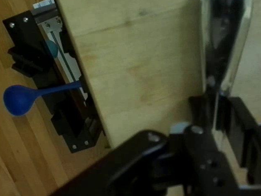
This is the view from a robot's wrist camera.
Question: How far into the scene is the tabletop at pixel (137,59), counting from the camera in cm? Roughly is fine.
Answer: 16 cm

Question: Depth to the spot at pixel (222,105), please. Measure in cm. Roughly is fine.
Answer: 16 cm

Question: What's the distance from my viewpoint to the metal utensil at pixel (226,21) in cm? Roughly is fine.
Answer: 14 cm

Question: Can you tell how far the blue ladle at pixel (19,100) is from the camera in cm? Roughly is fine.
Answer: 84 cm

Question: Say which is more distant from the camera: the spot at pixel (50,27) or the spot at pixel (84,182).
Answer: The spot at pixel (50,27)

